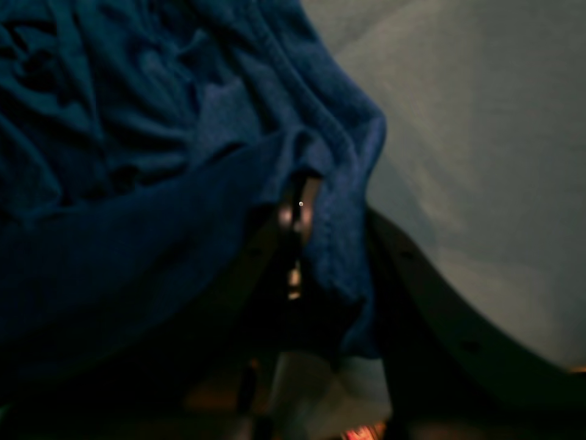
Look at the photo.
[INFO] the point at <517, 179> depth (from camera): 12.6cm
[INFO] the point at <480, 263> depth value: 12.8cm
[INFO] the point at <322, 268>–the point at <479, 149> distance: 9.0cm
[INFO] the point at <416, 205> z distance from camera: 14.0cm
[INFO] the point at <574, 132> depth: 12.0cm
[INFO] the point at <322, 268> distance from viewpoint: 9.6cm
